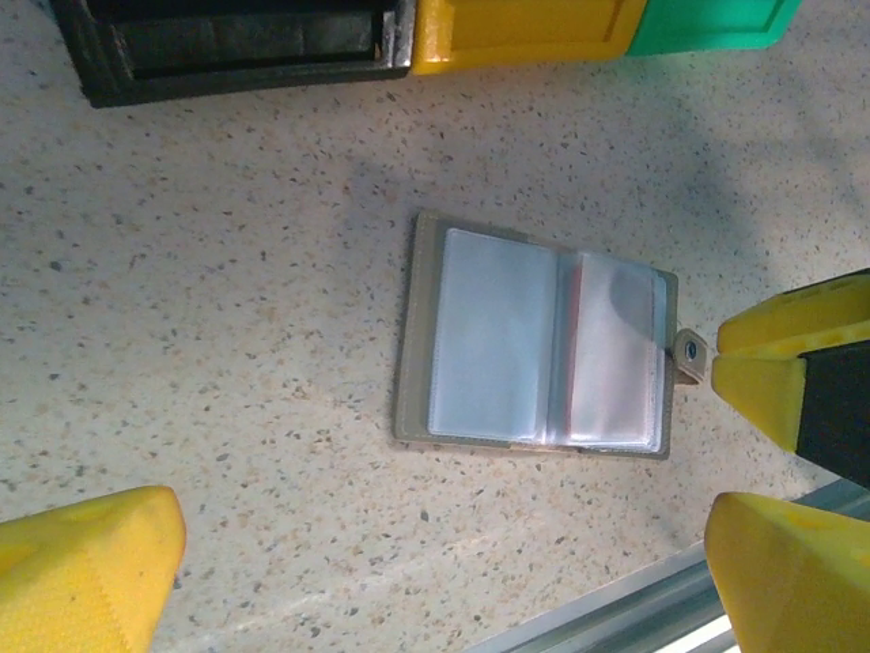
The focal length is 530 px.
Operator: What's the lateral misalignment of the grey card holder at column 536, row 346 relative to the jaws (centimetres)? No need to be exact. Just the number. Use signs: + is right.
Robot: +4
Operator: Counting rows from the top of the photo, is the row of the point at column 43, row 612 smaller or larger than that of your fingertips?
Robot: larger
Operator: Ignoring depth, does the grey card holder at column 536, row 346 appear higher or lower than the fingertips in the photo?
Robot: higher
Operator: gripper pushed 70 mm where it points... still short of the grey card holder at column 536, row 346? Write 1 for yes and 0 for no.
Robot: 1
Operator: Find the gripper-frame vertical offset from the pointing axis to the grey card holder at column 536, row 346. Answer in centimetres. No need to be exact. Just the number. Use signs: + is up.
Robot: -5
